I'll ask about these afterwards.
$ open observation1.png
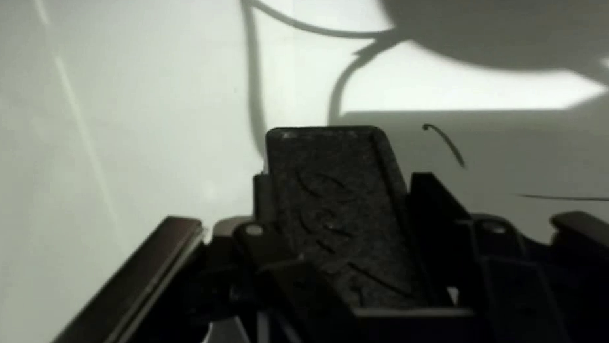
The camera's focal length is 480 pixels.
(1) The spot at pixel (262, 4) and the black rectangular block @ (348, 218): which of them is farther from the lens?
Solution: The spot at pixel (262, 4)
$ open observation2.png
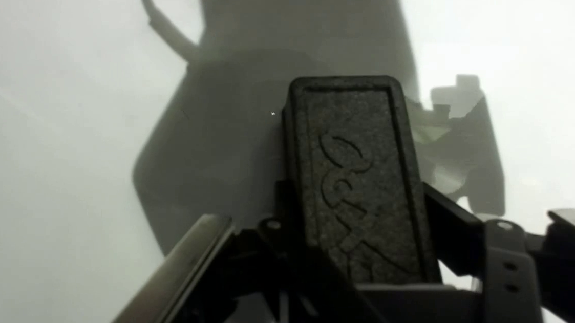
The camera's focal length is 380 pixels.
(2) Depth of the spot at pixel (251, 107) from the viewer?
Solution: Approx. 7.7 in
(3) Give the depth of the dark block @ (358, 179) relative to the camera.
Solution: Approx. 5.3 in
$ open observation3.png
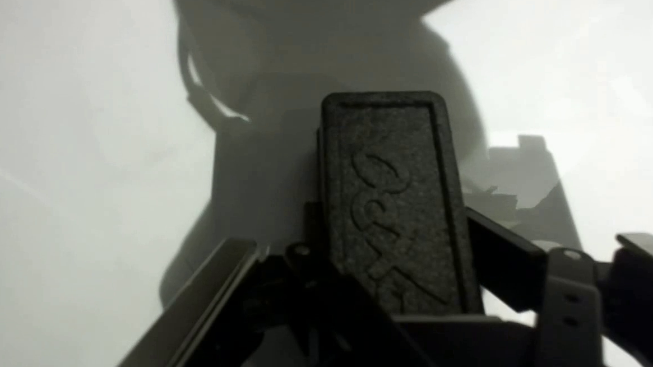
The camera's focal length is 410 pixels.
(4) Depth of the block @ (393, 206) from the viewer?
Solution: Approx. 5.5 in
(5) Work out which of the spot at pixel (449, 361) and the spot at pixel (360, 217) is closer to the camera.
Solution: The spot at pixel (449, 361)
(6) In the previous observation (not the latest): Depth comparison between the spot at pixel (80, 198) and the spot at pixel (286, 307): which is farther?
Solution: The spot at pixel (80, 198)
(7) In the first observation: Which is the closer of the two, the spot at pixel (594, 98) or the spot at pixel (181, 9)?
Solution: The spot at pixel (594, 98)
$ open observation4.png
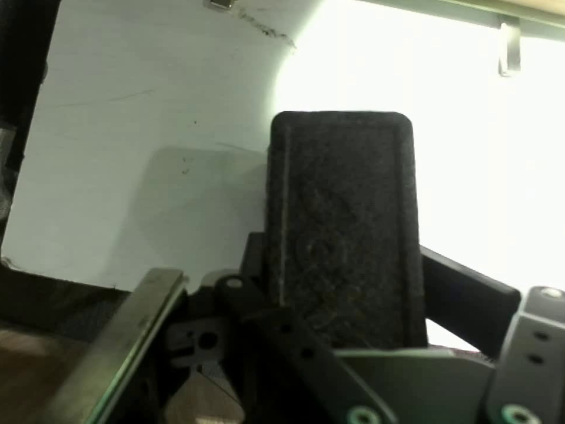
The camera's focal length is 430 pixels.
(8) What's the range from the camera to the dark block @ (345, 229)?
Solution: Approx. 5.6 in
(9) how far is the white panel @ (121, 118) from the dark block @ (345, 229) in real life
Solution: Approx. 4.6 in
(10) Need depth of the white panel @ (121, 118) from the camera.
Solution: Approx. 7.6 in
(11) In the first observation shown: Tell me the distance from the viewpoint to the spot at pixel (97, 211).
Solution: Approx. 8.5 in
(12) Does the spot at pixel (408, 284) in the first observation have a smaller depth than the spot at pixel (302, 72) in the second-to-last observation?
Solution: Yes
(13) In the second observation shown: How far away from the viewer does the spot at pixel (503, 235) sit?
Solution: Approx. 4.4 in
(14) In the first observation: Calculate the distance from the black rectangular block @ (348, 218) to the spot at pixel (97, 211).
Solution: Approx. 4.9 in
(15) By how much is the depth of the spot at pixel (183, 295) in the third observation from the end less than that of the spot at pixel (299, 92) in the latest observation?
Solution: 4.6 in
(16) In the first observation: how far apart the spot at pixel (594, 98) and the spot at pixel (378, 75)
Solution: Approx. 4.5 in
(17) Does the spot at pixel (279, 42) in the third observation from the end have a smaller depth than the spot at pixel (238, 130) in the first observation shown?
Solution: Yes
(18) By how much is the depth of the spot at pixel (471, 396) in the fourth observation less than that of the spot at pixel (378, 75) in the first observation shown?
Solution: 8.6 in
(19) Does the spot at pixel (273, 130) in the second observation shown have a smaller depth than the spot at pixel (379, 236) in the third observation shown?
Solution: No
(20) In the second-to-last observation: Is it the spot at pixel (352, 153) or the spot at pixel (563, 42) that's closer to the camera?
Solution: The spot at pixel (352, 153)
